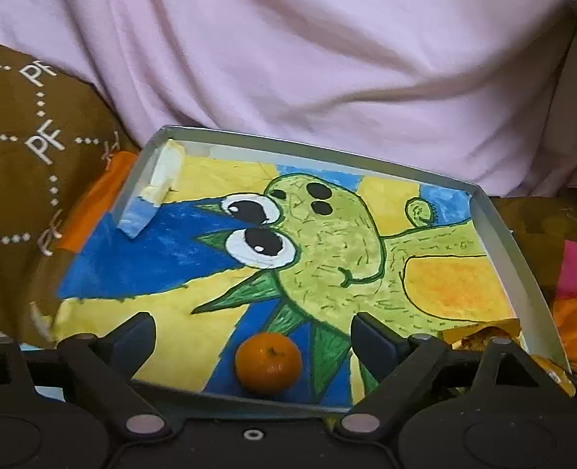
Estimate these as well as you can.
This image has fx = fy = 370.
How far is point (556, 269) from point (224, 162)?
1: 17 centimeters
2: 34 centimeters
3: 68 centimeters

2

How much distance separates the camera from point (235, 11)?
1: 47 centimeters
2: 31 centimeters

2

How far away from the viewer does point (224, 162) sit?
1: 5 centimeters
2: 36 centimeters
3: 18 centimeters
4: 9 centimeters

2

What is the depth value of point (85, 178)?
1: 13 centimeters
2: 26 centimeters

2

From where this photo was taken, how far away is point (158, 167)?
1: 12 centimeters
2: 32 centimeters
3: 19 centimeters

2

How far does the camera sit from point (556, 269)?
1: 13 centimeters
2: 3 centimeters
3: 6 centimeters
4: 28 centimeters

4

